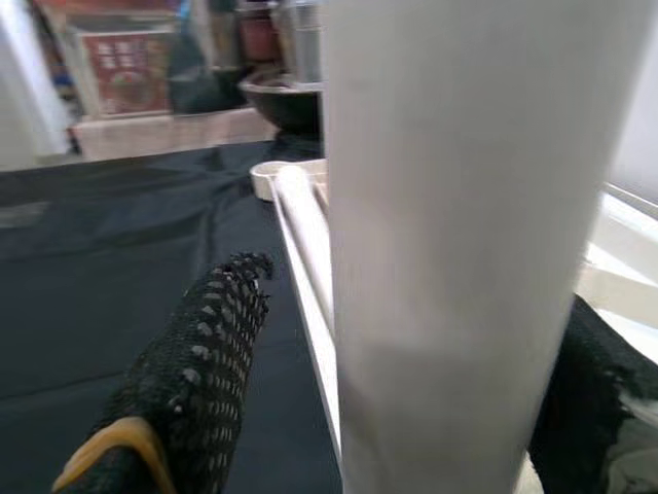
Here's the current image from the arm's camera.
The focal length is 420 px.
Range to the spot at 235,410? I'd say 6.9 centimeters.
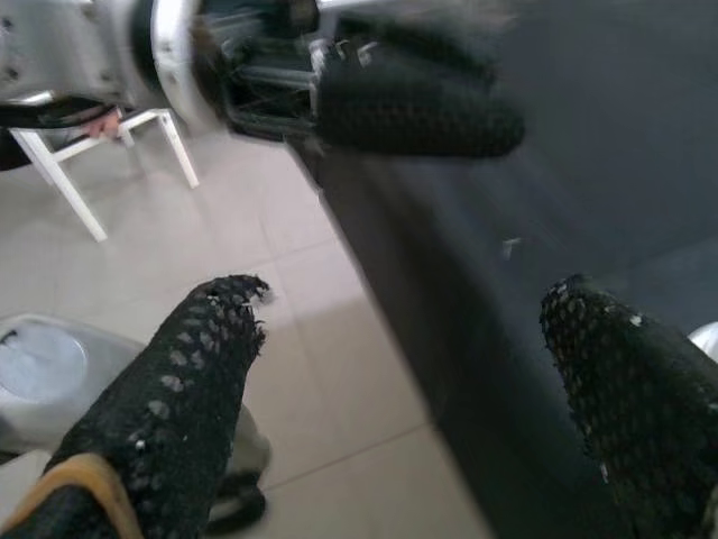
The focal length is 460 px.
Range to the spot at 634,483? I'd say 6.7 centimeters.
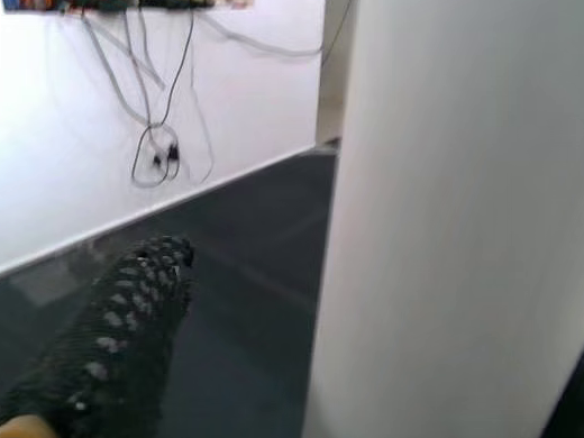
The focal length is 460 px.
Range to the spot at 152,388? I'd say 6.5 centimeters.
